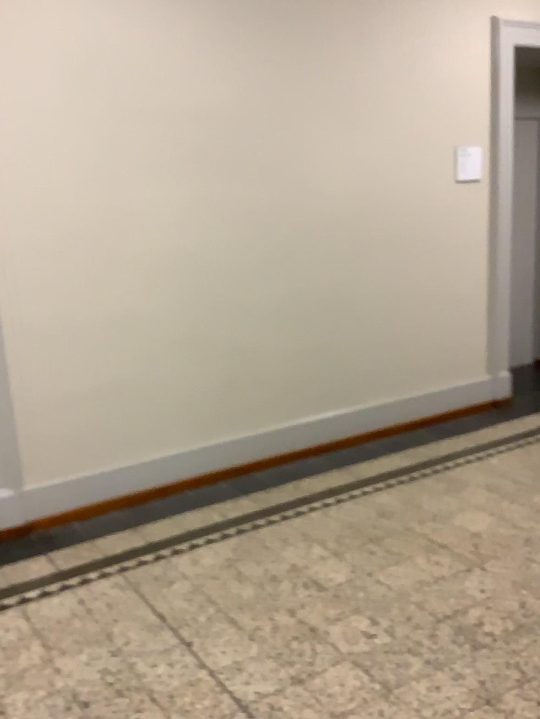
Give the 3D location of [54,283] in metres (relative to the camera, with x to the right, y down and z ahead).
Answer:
(-1.02, -0.36, 3.48)

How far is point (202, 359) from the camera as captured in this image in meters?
3.98

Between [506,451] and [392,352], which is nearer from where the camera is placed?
[506,451]

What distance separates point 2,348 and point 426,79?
9.66 ft

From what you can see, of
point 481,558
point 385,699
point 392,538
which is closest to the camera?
point 385,699

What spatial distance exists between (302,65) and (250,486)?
2.29 meters

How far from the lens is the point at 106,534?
345 centimetres

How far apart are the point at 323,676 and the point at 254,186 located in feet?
8.34

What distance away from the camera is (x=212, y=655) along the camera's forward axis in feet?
8.14

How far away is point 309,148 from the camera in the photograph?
4.12 metres

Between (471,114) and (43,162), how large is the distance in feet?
9.07

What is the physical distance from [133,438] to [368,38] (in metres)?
2.59

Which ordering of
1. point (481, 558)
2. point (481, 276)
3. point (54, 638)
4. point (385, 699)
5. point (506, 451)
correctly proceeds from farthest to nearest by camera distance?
point (481, 276), point (506, 451), point (481, 558), point (54, 638), point (385, 699)

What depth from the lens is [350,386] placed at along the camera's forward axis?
455 cm

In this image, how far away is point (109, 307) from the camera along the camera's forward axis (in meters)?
3.64

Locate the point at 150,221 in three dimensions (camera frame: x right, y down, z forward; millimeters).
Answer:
(-595, -690, 3692)

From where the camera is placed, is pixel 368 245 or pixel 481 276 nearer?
pixel 368 245

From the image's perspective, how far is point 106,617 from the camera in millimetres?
2741

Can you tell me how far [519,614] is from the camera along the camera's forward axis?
2.63 meters

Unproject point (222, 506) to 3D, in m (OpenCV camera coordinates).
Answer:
(-0.24, 0.74, 3.72)

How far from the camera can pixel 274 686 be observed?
7.57 ft

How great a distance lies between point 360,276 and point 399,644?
2.46 meters

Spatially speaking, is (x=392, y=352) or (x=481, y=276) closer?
(x=392, y=352)
